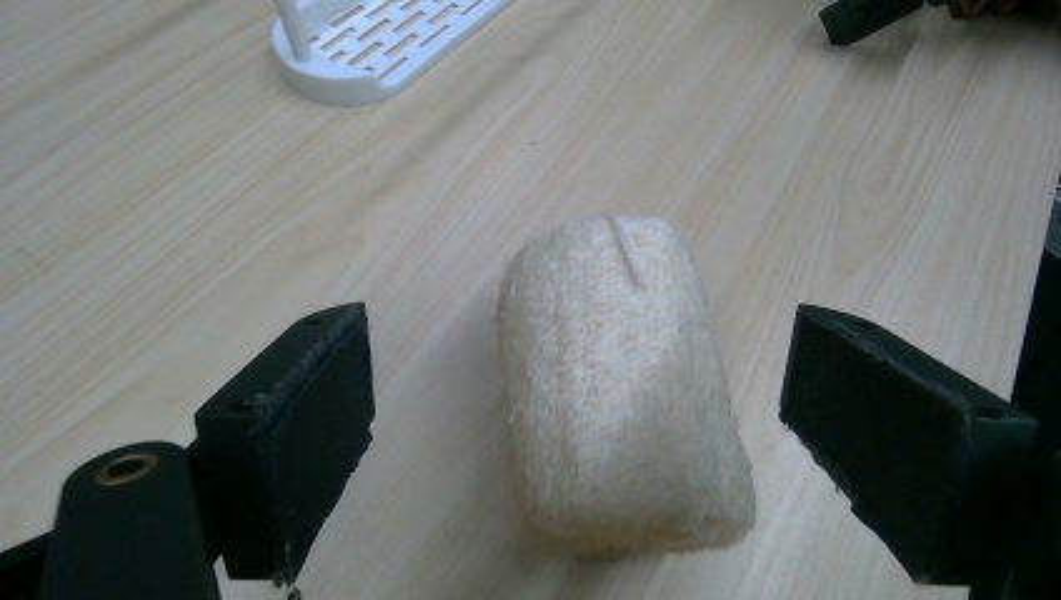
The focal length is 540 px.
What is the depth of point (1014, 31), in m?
0.302
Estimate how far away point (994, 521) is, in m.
0.064
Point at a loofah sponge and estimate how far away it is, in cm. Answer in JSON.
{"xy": [629, 451], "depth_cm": 12.0}
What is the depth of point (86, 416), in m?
0.175
